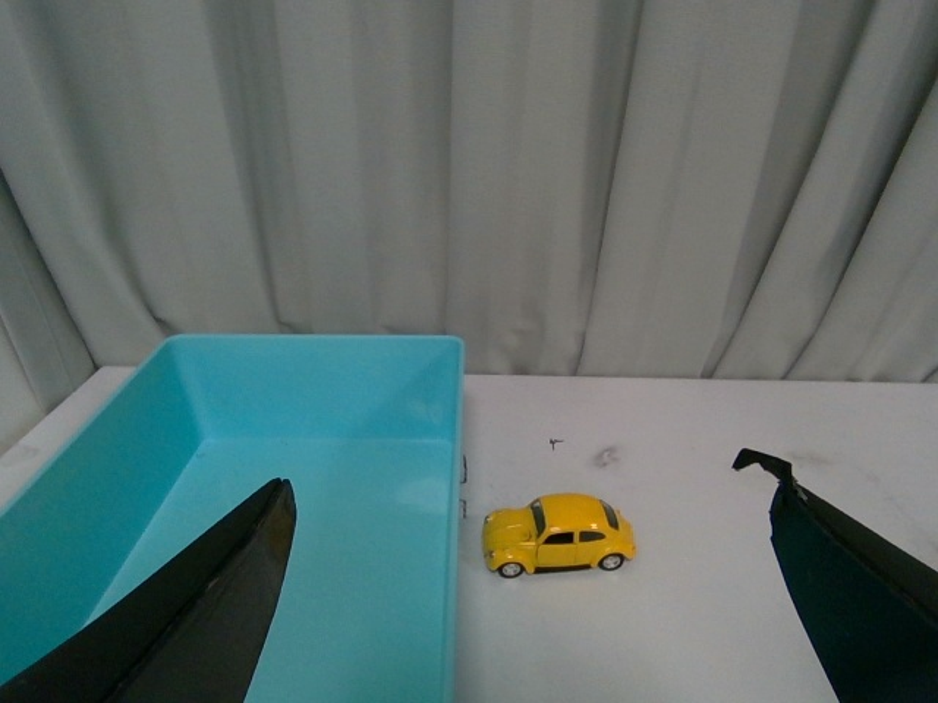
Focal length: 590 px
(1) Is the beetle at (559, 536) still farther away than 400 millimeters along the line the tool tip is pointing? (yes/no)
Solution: No.
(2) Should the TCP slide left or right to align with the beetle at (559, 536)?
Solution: right
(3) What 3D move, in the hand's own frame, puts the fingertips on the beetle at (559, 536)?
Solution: Right: 51 millimeters; down: 222 millimeters; forward: 195 millimeters.
